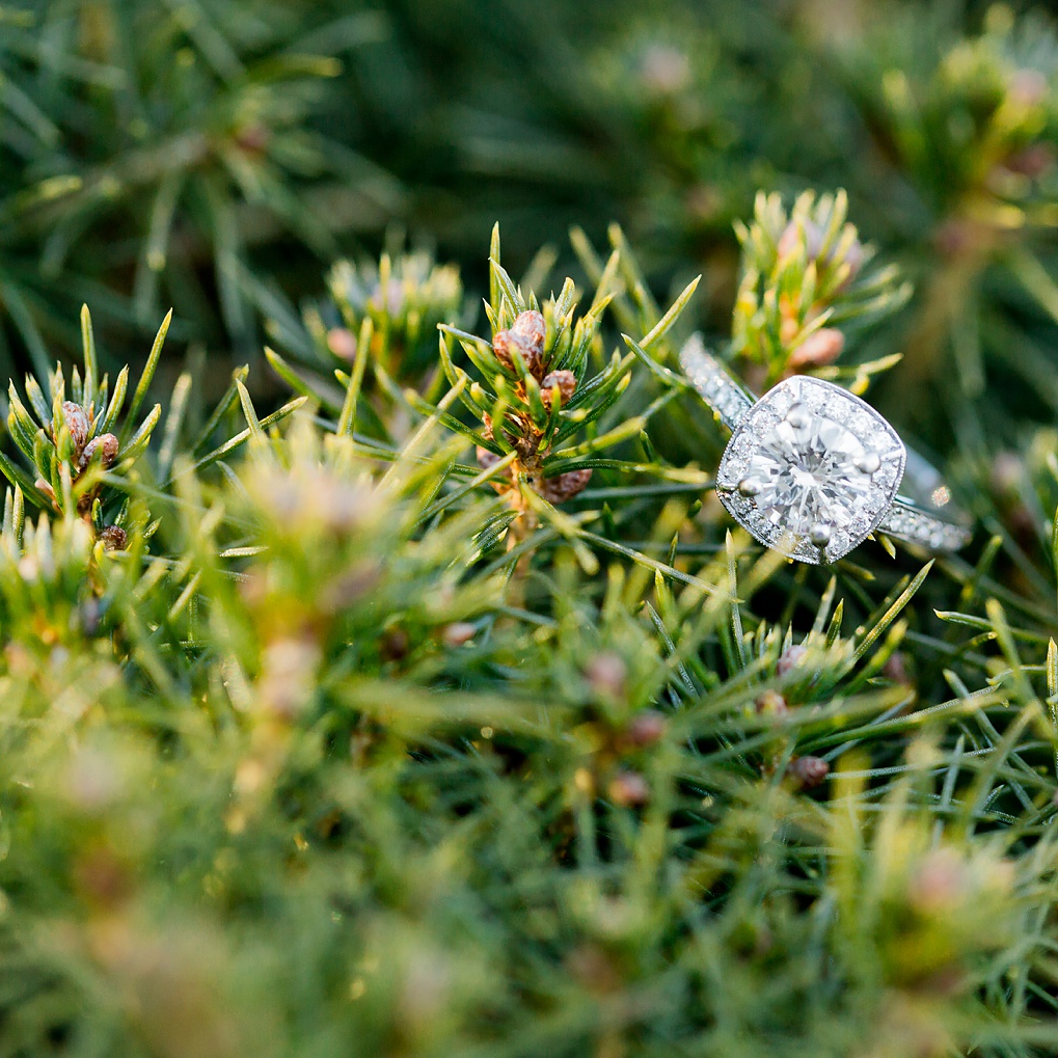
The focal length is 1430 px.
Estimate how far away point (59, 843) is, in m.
0.059
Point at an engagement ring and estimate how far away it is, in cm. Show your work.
Pixel: (820, 468)
Edge pixels: (681, 367), (964, 544)
Apparent size = √((964 − 681)² + (544 − 367)²) = 334 px
Real size ≈ 1.9 cm
Distance from the camera = focal length × real size / apparent size = 1430 × 1.9 / 334 = 8.1 cm
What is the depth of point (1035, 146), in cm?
11.0
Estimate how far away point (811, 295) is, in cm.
8.4
